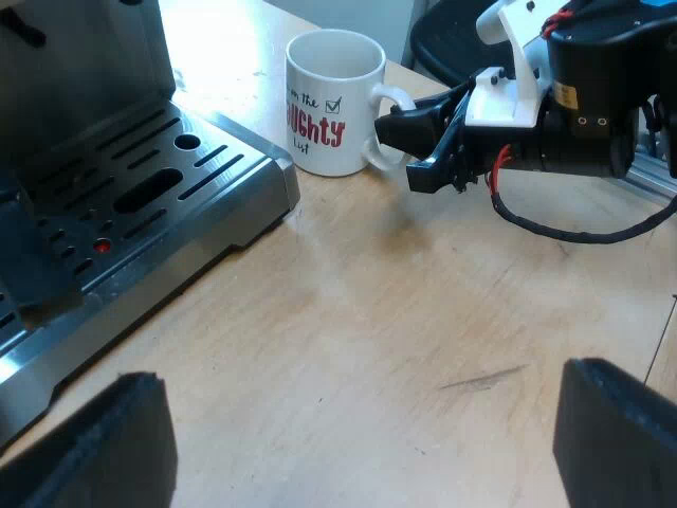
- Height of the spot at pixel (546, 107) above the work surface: 15.2 cm
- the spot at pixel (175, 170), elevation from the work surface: 5.6 cm
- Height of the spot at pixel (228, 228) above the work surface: 3.9 cm
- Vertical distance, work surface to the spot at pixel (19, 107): 10.1 cm
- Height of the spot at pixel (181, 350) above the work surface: 0.0 cm
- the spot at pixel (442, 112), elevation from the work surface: 11.3 cm
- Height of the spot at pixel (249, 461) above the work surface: 0.0 cm
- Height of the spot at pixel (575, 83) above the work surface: 18.7 cm
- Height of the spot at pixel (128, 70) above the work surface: 9.0 cm
